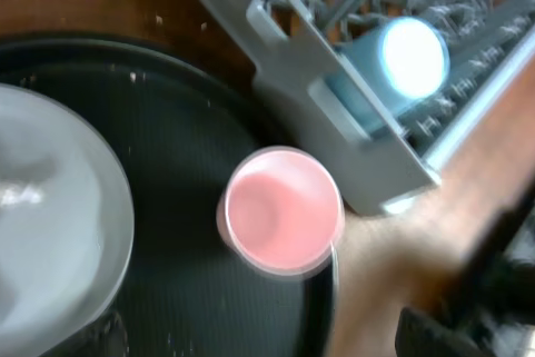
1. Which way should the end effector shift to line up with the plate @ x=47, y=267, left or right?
Left
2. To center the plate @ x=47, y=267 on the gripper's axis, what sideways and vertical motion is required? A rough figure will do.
Left: 152mm / down: 81mm
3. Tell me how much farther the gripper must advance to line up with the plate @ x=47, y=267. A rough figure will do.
135mm
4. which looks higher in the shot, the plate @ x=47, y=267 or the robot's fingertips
The plate @ x=47, y=267
